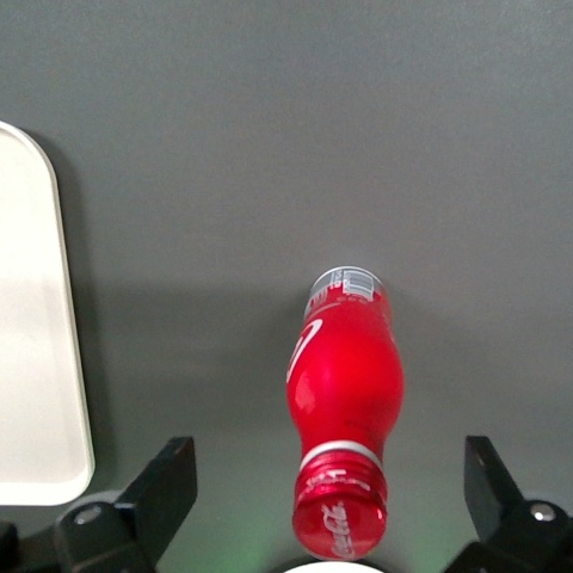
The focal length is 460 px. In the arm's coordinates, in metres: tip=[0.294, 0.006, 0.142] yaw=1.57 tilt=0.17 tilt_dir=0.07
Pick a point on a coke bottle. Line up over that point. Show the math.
Coke bottle: pixel (342, 406)
Going straight down, the gripper lands at: (325, 445)
Offset right in the picture ≈ 0.006 m
Offset up in the picture ≈ 0.010 m
Picture right, in the arm's axes = (cos(yaw), sin(yaw)) = (cos(1.57), sin(1.57)) = (0.001, 1.000)
Picture up, in the arm's axes = (-sin(yaw), cos(yaw)) = (-1.000, 0.001)
Move = offset right · picture right + offset up · picture up = 0.006 · (0.001, 1.000) + 0.010 · (-1.000, 0.001) = (-0.010, 0.006) m
New position = tip + move = (0.294, 0.006) + (-0.010, 0.006) = (0.284, 0.012) m
Length of the move = √((-0.010)² + 0.006²) = 0.012 m
Lined up already (within 0.02 m)? 0.012 < 0.02, so yes
